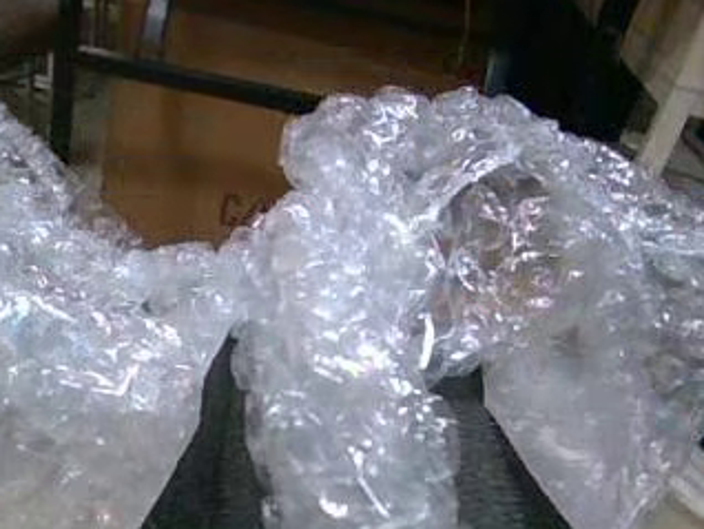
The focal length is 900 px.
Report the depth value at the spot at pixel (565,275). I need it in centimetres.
10.3 centimetres
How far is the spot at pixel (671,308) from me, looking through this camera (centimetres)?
12.1 centimetres
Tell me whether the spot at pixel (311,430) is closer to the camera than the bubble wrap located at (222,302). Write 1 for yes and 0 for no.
1
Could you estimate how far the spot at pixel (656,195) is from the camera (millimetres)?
124 millimetres
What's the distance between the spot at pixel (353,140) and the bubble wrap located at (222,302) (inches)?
1.1 inches
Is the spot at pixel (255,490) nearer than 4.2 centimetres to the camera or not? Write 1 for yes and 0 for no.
0
